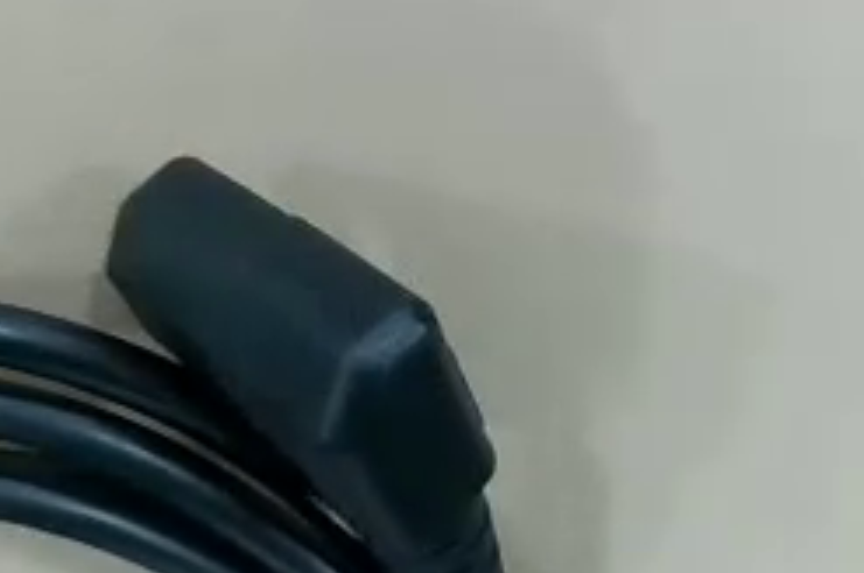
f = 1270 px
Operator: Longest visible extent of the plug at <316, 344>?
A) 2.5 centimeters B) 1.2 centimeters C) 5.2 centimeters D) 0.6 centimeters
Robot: C) 5.2 centimeters
